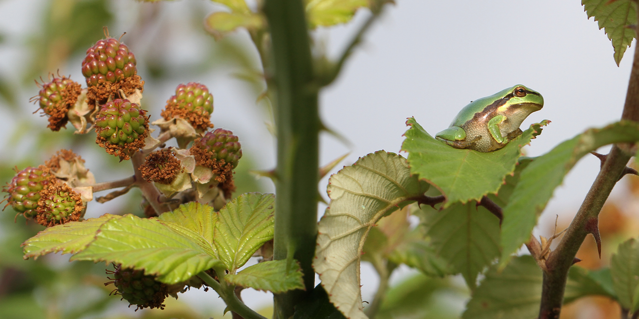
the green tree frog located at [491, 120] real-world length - 0.031 metres.
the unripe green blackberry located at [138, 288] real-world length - 0.014 metres.
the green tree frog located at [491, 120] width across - 0.015 metres.
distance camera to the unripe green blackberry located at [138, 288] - 0.148 metres.
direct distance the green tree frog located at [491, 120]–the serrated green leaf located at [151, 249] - 0.100 metres.
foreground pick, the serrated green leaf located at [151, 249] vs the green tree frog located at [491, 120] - The serrated green leaf.
